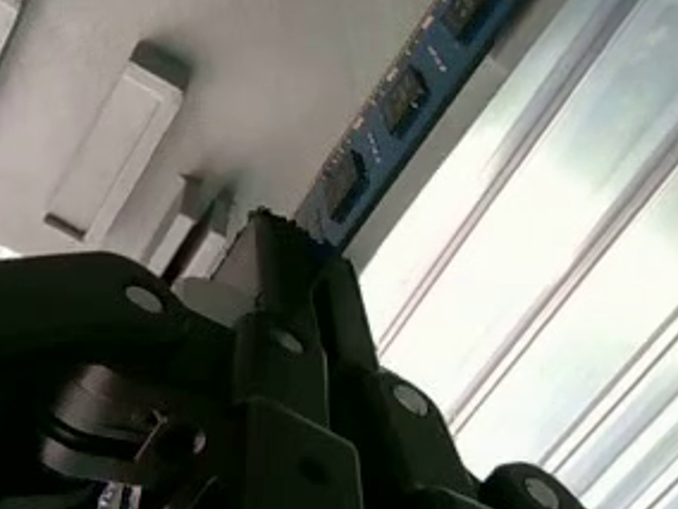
In three-dimensional space, how far apart are the point at (82, 335) and the point at (473, 63) in centimeters? No need to be exact. 8cm
Looking at this photo, what's the depth of the point at (261, 264) in centimeters? No need to be exact. 15cm
For this image, determine the depth of the point at (79, 225). Give it in centimeters. No need to be exact. 27cm
what is distance of the point at (294, 338) to the camera
Give it in centimeters. No need to be exact. 13cm
